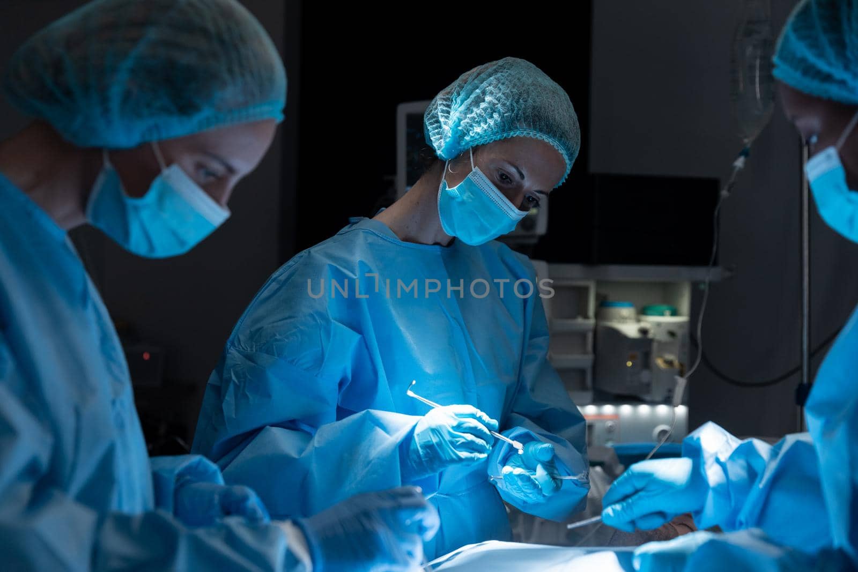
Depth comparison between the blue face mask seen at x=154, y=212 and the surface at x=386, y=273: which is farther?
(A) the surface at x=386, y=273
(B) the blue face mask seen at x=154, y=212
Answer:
A
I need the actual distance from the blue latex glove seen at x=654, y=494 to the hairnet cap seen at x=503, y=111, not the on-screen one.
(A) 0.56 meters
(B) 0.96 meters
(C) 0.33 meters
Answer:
A
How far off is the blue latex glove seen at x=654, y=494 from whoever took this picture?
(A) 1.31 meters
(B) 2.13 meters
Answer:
A
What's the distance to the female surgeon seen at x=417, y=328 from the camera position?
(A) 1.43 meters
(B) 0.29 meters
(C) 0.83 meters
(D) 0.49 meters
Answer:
A
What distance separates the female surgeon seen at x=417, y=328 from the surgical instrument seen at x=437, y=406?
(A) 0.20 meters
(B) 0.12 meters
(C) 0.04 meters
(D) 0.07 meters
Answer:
B
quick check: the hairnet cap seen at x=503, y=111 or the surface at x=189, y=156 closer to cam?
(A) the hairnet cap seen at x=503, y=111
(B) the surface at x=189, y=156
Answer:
B
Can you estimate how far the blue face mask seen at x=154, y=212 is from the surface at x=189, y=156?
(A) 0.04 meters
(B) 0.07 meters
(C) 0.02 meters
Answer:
B
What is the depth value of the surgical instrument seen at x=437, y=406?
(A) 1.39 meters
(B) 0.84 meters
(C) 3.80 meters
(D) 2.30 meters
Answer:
A
